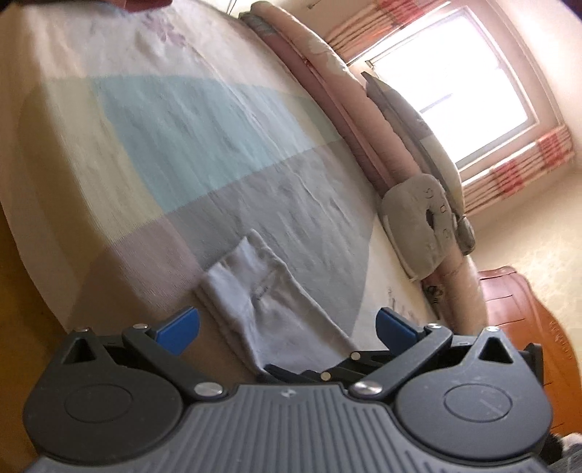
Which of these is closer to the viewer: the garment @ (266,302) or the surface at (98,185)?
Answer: The surface at (98,185).
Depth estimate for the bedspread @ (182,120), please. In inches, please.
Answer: Approx. 10.3 inches.
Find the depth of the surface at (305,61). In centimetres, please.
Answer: Approx. 85.2 centimetres.
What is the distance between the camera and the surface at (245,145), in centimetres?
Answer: Approx. 34.3 centimetres.
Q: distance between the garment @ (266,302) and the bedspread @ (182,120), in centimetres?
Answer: Approx. 21.3 centimetres.
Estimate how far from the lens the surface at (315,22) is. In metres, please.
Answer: Approx. 1.869 metres.
